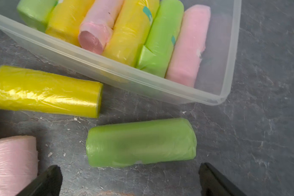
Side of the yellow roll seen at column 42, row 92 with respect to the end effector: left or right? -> Left.
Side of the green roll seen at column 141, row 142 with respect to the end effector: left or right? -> Right.
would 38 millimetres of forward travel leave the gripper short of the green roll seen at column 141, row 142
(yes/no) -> Yes.
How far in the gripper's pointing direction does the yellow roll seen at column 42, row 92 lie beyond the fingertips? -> Approximately 9.2 centimetres.
